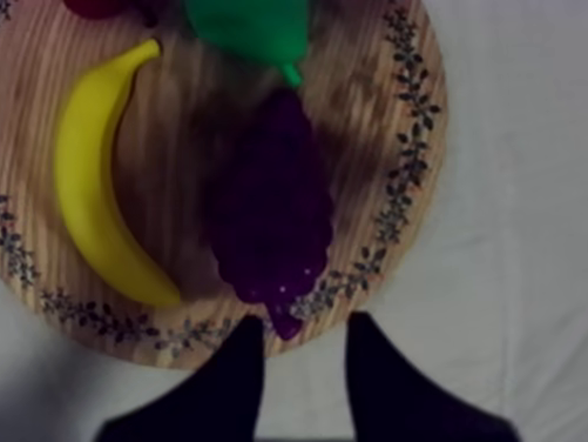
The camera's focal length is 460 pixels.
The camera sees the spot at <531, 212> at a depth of 301 mm.
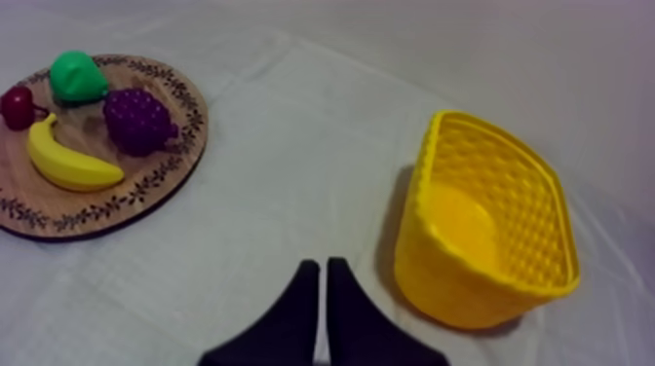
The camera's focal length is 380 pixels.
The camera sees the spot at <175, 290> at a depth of 282 mm.
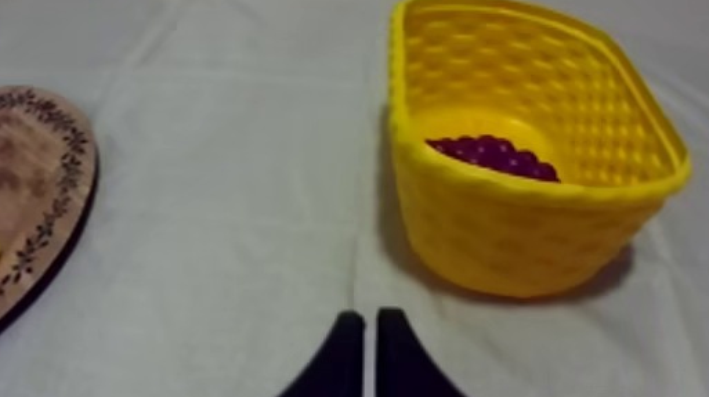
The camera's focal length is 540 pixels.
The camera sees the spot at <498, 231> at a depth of 261 mm.
